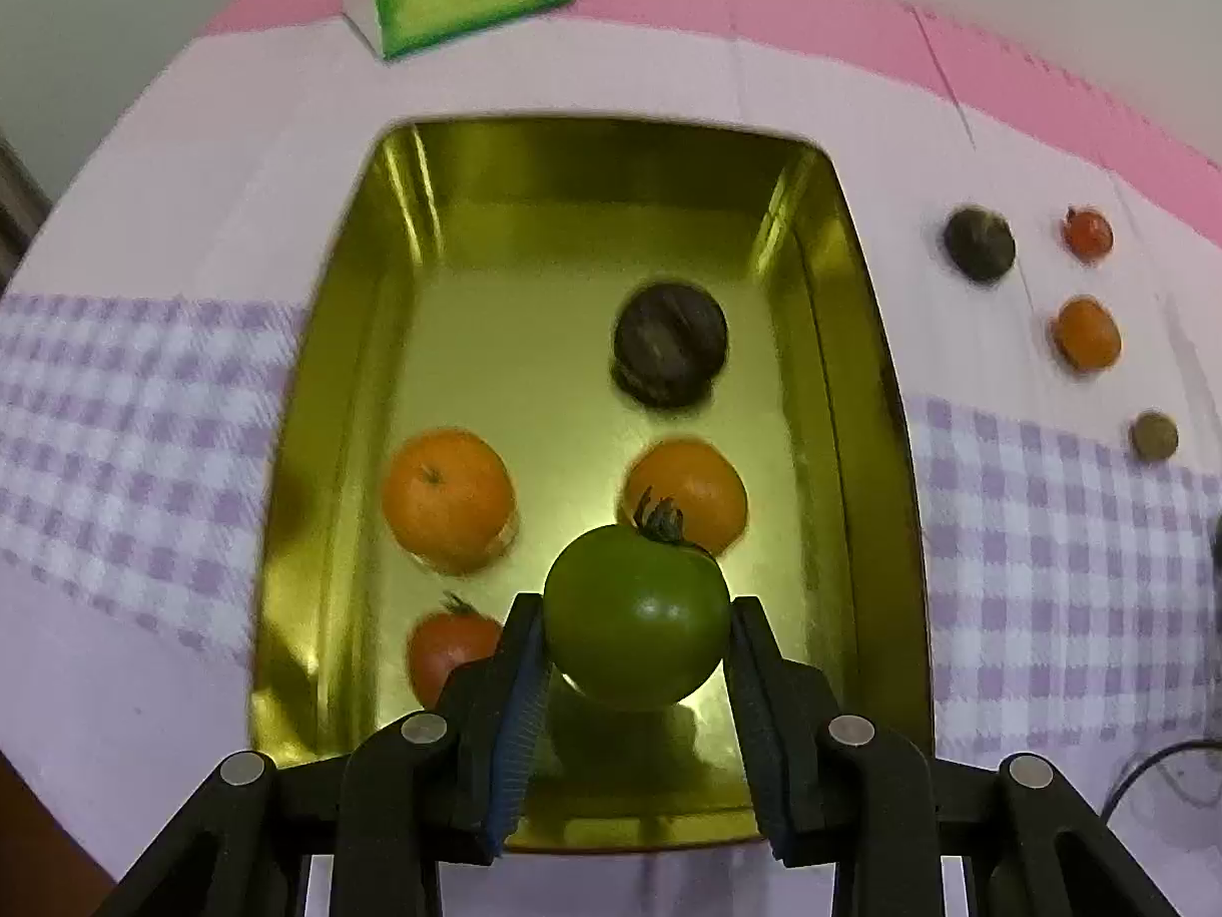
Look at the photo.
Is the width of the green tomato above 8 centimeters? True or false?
False.

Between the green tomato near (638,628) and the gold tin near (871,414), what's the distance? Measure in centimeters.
12

